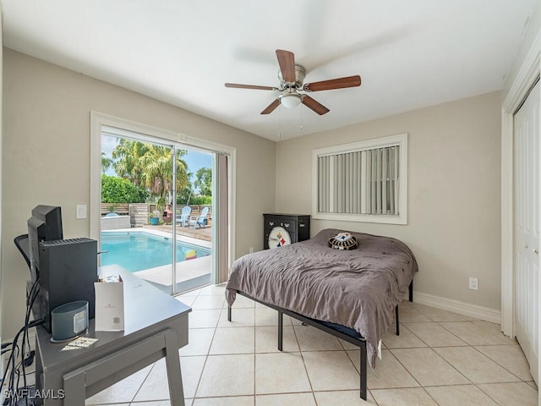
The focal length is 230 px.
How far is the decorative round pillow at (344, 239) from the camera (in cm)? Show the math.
Edge pixels: (328, 241), (357, 241)
True size ≈ 37.9 cm
Size in the image = 357 - 328 = 29 px
Depth = focal length · true size / size in the image = 230 · 37.9 / 29 = 300.6 cm
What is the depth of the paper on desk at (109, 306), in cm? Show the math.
Edge pixels: (110, 275), (110, 332)
True size ≈ 22.5 cm
Size in the image = 332 - 275 = 57 px
Depth = focal length · true size / size in the image = 230 · 22.5 / 57 = 90.8 cm
